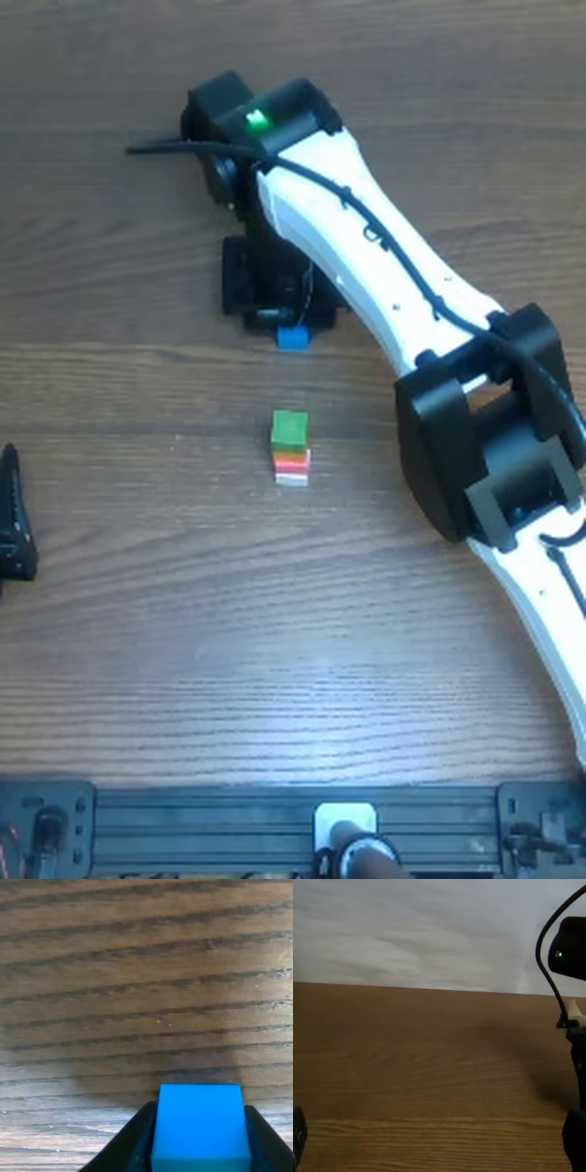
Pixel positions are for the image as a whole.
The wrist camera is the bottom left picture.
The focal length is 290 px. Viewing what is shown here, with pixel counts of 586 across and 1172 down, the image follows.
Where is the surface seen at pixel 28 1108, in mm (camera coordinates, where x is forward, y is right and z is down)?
(109, -40, 29)

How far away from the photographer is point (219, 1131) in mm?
75

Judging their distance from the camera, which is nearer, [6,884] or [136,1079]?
[6,884]

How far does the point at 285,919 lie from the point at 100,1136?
0.315 ft

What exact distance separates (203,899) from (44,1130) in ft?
0.32

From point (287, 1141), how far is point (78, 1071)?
0.08m

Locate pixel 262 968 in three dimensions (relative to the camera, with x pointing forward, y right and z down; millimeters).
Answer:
(71, 30, -15)

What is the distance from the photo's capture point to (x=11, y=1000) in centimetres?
8.6

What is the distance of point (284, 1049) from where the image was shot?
0.08 metres

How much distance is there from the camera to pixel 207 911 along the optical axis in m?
0.07

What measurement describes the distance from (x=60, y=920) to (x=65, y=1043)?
0.04 meters

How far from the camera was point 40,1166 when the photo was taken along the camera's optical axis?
12.7 cm

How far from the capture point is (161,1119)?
80 millimetres

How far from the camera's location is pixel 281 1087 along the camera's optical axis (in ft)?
0.30

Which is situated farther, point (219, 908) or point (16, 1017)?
point (16, 1017)

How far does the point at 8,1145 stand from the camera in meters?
0.12
